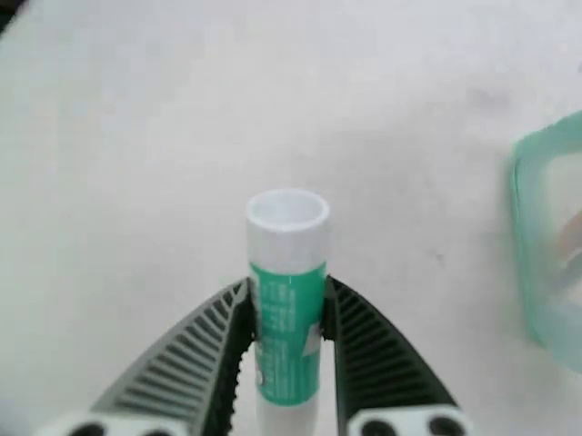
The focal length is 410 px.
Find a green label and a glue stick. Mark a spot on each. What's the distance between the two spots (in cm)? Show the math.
Green label: pixel (287, 302), depth ~ 11.6 cm
Glue stick: pixel (287, 365), depth ~ 12.7 cm
Gap across the image ~ 2.2 cm
Depth gap = 12.7 - 11.6 = 1.1 cm
Total distance = sqrt(gap across the image**2 + depth gap**2) = sqrt(2.2**2 + 1.1**2) = 2.5 cm
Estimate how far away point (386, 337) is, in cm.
10.5
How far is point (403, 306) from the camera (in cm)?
28.1
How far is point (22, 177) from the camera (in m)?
0.366
